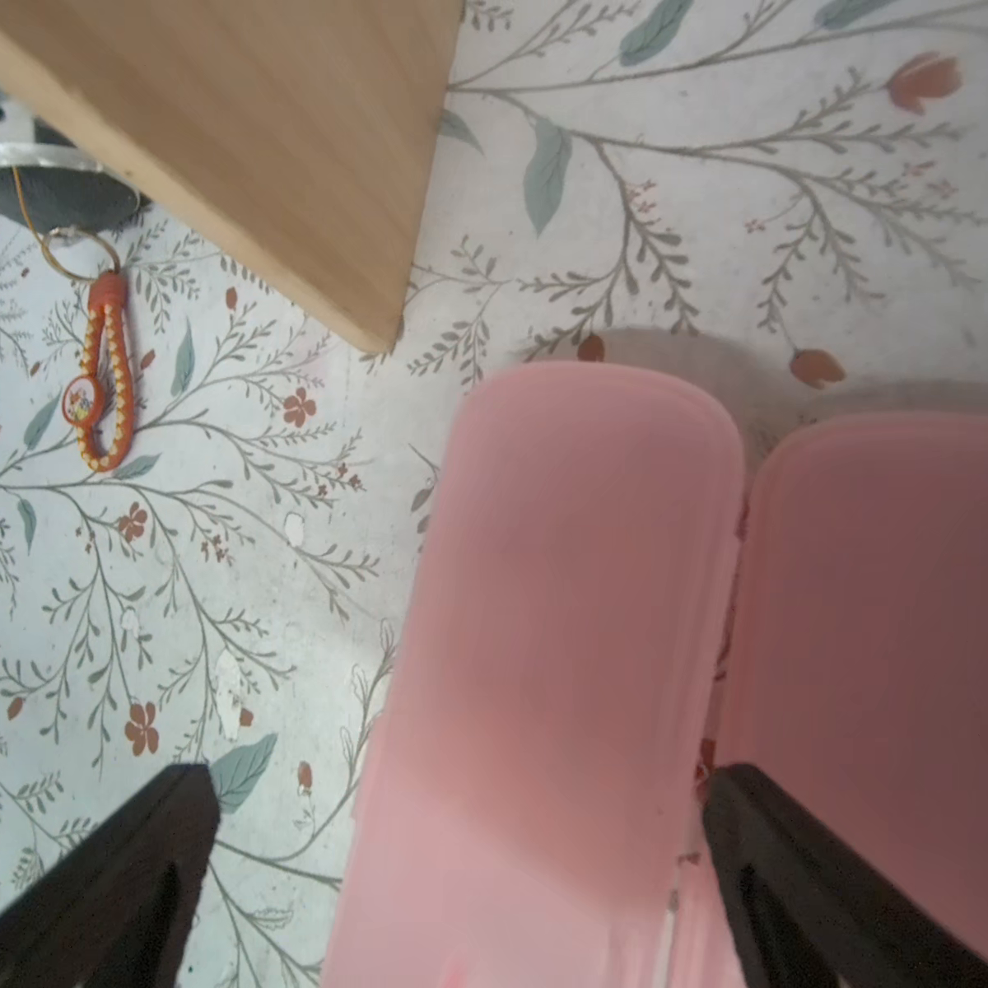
what correction lines the end effector up with the pink case at [524, 804]? horizontal and vertical
A rough figure will do. Answer in a sentence.
Jog 2 centimetres right and 5 centimetres down.
What is the depth gap between the gripper fingertips and the pink case at [524, 804], along the approach direction only? A rough figure will do. Tell me briefly.
Estimated 3 centimetres.
